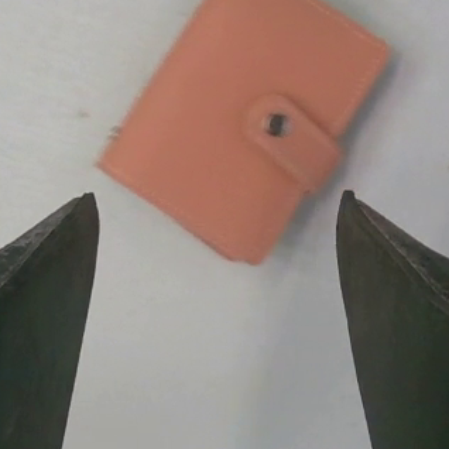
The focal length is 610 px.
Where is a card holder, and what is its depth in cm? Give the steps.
Location: (222, 150)
Endpoints: (178, 221), (322, 3)
Apparent size = sqrt((322 - 178)^2 + (221 - 3)^2) = 261 px
Real size: about 10.3 cm
Distance = focal length * real size / apparent size = 610 * 10.3 / 261 = 24.1 cm
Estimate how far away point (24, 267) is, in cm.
9.7
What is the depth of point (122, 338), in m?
0.261
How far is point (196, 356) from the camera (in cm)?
26.1
